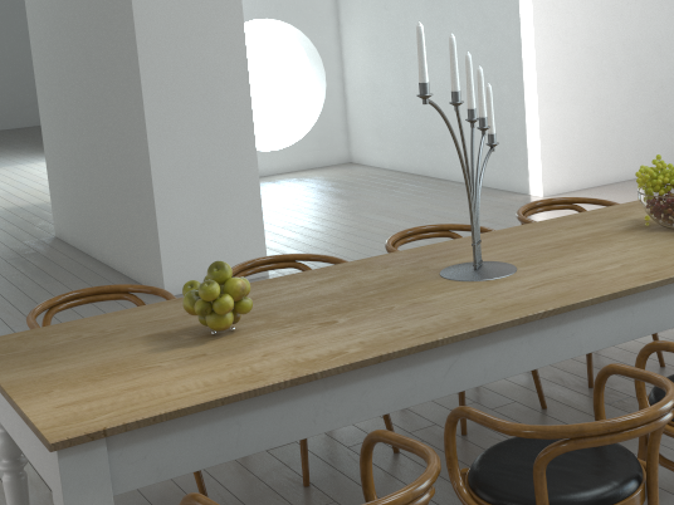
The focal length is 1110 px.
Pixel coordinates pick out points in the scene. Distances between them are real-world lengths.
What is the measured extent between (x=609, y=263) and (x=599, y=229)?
0.54 m

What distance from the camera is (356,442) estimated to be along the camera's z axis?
4518 millimetres

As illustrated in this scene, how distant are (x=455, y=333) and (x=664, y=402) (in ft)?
2.19

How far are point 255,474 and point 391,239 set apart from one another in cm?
114

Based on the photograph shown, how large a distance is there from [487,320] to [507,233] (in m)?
1.17

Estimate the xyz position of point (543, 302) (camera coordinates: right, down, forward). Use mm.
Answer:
(627, 151, 3357)

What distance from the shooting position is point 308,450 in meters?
4.50

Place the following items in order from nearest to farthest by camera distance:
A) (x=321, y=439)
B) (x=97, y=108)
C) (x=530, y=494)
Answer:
(x=530, y=494)
(x=321, y=439)
(x=97, y=108)

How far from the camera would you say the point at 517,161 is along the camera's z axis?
9.44 meters

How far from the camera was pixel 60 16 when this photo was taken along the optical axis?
8122mm

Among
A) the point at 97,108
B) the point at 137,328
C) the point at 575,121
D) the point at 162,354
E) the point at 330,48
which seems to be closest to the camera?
the point at 162,354

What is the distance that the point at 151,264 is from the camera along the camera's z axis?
285 inches

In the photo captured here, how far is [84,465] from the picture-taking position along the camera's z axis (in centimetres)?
271

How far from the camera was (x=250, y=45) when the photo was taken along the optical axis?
1875cm

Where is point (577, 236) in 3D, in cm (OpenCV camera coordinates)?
(91, -6, 416)

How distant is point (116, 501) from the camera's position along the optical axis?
4.22m

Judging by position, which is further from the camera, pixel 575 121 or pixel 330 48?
pixel 330 48

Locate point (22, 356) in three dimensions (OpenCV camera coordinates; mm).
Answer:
(-903, 295, 3332)

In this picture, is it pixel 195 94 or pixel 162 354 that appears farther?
pixel 195 94

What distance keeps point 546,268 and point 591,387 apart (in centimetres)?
128

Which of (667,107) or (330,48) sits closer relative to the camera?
(667,107)

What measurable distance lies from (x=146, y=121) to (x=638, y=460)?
4551 mm

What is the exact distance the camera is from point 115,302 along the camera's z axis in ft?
23.3
